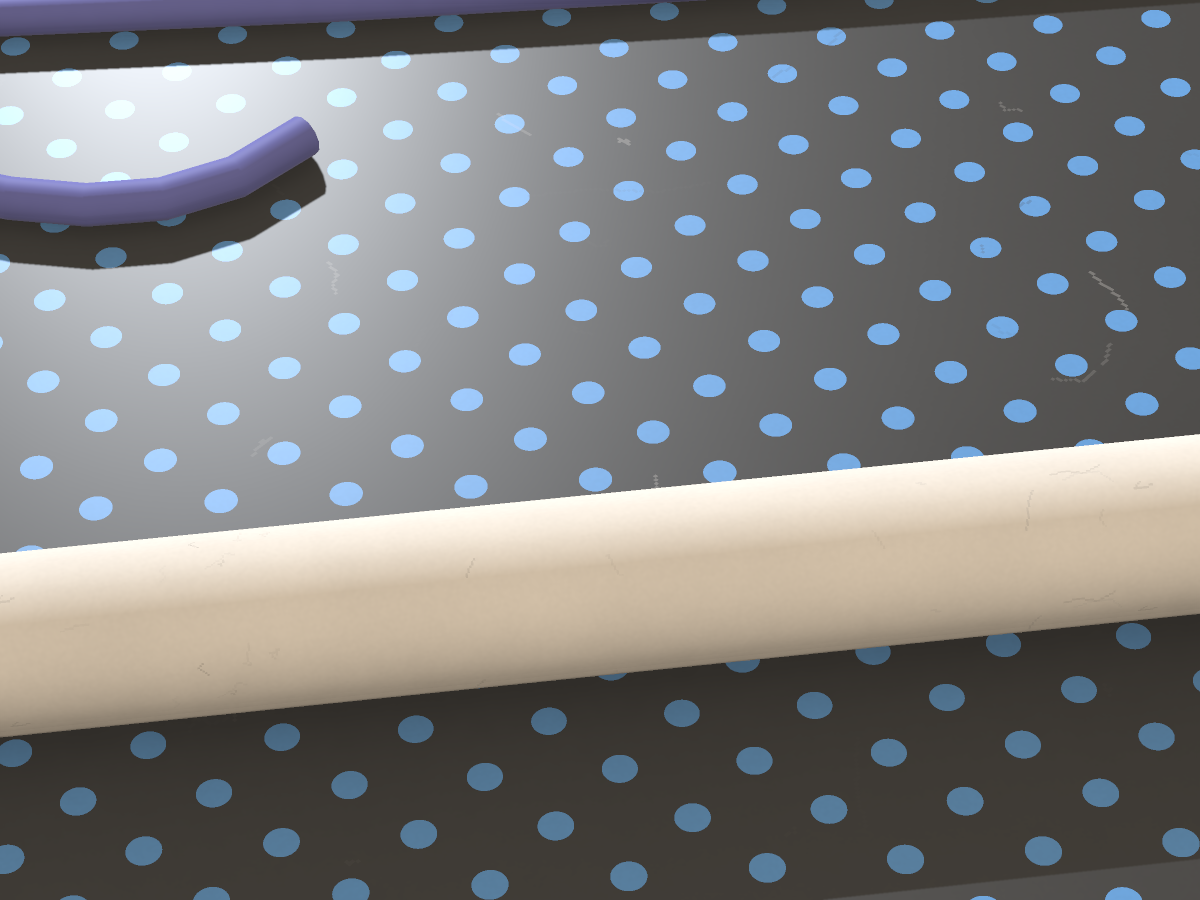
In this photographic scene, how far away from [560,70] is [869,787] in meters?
0.16

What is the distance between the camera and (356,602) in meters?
0.45

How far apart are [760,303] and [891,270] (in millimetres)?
22

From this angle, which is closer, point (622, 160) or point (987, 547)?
point (987, 547)

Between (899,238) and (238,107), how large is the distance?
11.2 centimetres

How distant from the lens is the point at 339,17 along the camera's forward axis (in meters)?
0.57

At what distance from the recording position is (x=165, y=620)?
449mm

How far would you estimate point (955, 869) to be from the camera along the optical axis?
0.45 m

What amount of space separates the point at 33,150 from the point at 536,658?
0.15 metres

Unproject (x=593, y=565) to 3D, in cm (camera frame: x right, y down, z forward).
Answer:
(-0.1, 1.5, 45.3)

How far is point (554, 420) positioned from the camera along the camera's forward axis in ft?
1.66

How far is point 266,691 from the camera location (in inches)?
17.87

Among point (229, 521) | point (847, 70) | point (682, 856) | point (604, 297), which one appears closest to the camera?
point (682, 856)

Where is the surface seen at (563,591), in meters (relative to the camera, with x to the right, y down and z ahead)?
(-0.005, 0.019, 0.452)

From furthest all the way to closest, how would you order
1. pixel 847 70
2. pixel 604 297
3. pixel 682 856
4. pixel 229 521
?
pixel 847 70
pixel 604 297
pixel 229 521
pixel 682 856

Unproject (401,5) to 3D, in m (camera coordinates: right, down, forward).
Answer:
(-0.033, -0.075, 0.571)

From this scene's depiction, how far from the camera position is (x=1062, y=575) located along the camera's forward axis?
45.8 cm

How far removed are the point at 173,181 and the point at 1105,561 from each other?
0.547 feet

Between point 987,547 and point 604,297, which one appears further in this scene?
point 604,297

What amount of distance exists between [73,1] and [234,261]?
0.217 feet

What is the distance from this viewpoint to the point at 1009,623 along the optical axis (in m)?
0.46

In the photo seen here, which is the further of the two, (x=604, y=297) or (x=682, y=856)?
(x=604, y=297)

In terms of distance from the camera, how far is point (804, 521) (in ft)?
1.50
